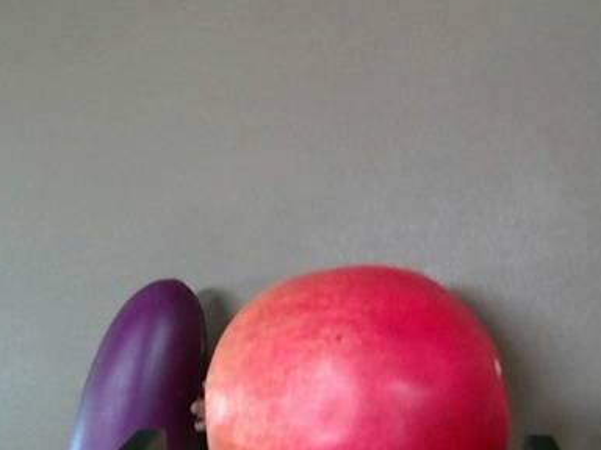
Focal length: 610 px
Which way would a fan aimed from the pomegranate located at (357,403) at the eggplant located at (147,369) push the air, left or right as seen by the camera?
left
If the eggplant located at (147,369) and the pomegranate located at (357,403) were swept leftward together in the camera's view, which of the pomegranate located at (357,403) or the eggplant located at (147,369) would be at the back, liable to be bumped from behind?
the pomegranate
